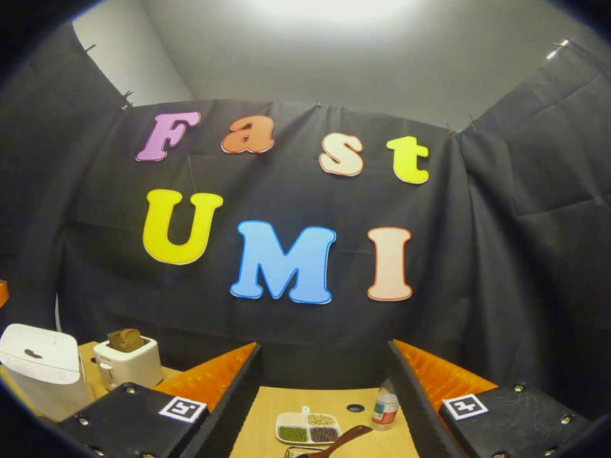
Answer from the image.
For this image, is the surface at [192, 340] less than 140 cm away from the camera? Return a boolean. true
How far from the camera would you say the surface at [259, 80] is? 230.7 cm
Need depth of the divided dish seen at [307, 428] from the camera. 41.8 cm
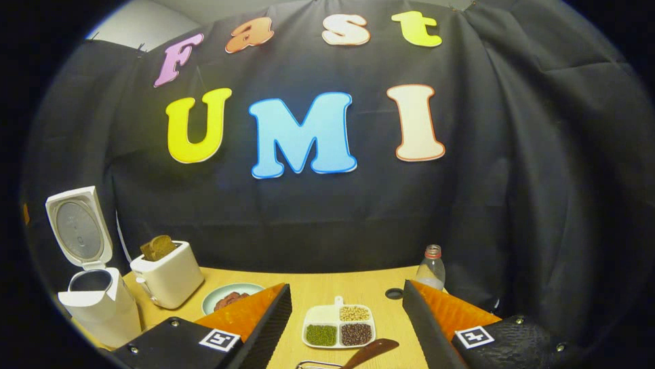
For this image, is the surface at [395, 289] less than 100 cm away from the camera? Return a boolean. true
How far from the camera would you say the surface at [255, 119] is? 70.0 cm
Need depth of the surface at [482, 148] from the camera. 57.4 cm
